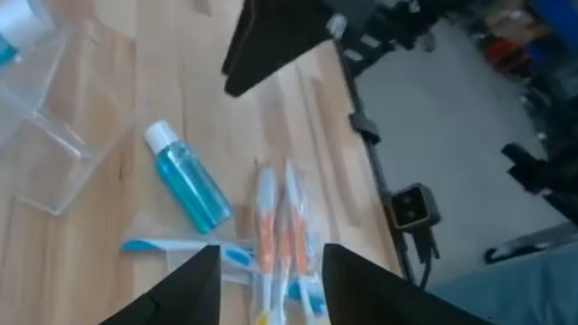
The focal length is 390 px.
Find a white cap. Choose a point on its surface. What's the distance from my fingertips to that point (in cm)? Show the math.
Where the fingertips would meet: at (277, 261), depth ≈ 11.0 cm
White cap: at (20, 17), depth ≈ 18.8 cm
Ahead = object depth - fingertip depth = 18.8 - 11.0 = 7.8 cm
Right of the fingertips ≈ -11.8 cm
Down from the fingertips ≈ -10.5 cm
Total distance = sqrt(ahead^2 + right^2 + down^2) = sqrt(7.8^2 + (-11.8)^2 + (-10.5)^2) = 17.6 cm
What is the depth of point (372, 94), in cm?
264.2
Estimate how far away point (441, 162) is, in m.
2.844
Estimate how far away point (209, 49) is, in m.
0.406
